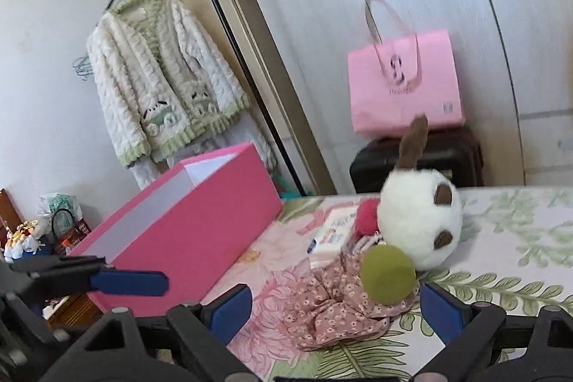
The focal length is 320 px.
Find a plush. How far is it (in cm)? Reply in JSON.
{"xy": [419, 209], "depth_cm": 23.9}
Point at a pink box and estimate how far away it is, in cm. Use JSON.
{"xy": [190, 224], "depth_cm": 33.9}
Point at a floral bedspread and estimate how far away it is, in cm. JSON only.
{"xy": [534, 248], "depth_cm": 24.0}
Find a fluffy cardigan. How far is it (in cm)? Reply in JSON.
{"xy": [169, 89], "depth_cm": 97.6}
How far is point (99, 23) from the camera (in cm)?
76.2
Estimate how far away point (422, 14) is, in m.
0.754
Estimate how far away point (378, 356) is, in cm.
21.5
